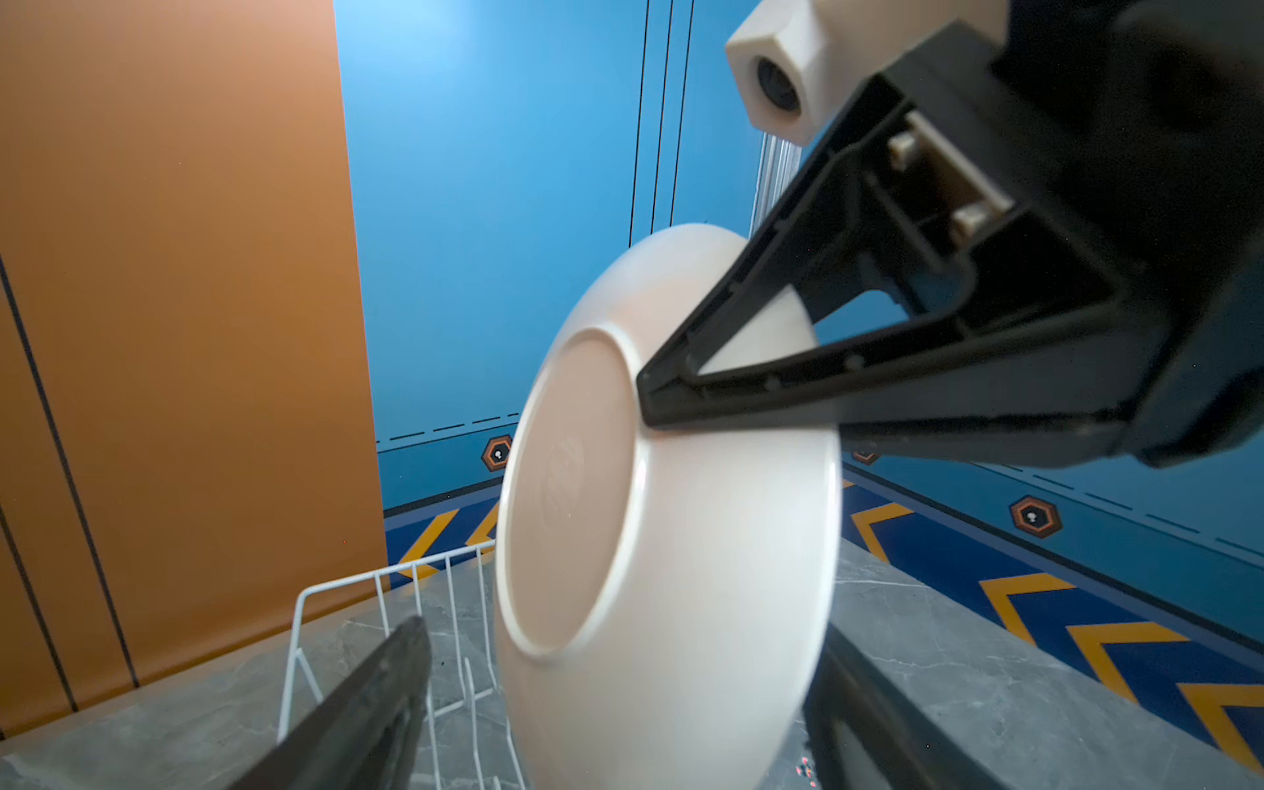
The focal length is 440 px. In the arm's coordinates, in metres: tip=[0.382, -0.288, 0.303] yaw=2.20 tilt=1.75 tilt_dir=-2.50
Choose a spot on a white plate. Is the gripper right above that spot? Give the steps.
White plate: pixel (669, 541)
Where the gripper would land: (610, 660)
Offset right in the picture ~ 0.010 m
Offset up in the picture ~ 0.007 m
Picture right, in the arm's axes = (cos(yaw), sin(yaw)) = (cos(2.20), sin(2.20)) = (-0.589, 0.808)
Picture up, in the arm's axes = (-sin(yaw), cos(yaw)) = (-0.808, -0.589)
Move = offset right * picture right + offset up * picture up = 0.010 * (-0.589, 0.808) + 0.007 * (-0.808, -0.589) = (-0.012, 0.004) m
Target = tip + move = (0.382, -0.288) + (-0.012, 0.004) = (0.370, -0.284) m
Distance to move = sqrt((-0.012)**2 + 0.004**2) = 0.013 m
Lined up (within 0.02 m)? 0.013 < 0.02, so yes
